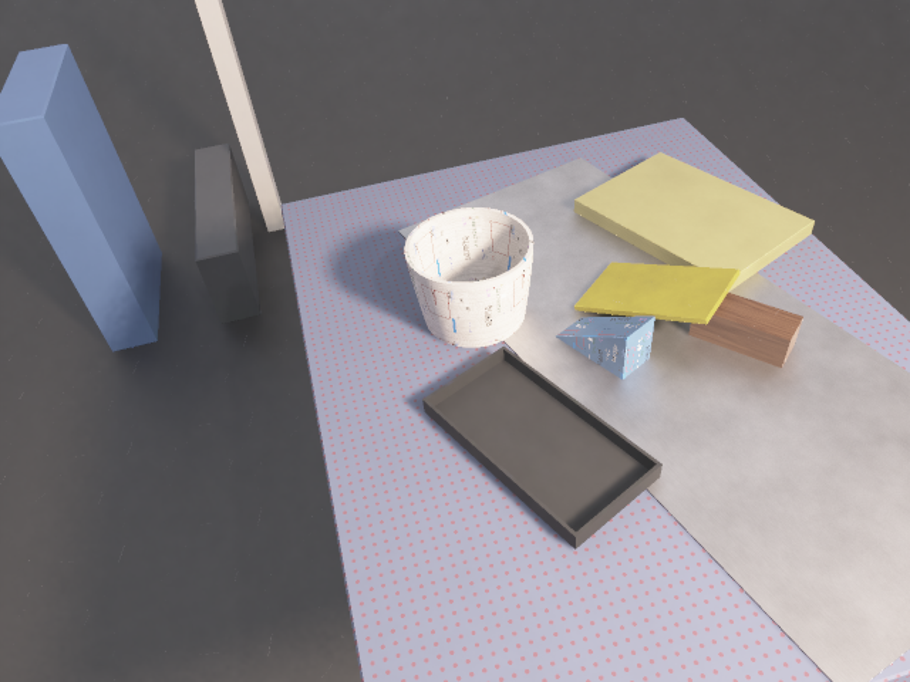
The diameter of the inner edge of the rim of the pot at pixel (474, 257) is 12.7 cm.
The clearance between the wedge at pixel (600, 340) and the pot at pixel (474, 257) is 4.1 cm.
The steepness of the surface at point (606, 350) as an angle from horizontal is 90 deg.
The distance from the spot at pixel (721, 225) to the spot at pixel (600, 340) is 26.4 cm.
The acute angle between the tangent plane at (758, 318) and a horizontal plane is 0 deg.
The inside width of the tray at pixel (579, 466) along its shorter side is 10.0 cm.
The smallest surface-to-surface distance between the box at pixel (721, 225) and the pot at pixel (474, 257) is 15.8 cm.
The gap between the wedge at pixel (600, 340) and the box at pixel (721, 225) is 13.3 cm.
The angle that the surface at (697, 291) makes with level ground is 17 deg.
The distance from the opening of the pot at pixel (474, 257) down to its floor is 9.3 cm.
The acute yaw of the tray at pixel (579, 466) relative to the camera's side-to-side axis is 51 deg.
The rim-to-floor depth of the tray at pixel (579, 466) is 1.6 cm.
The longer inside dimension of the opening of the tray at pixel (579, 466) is 19.9 cm.
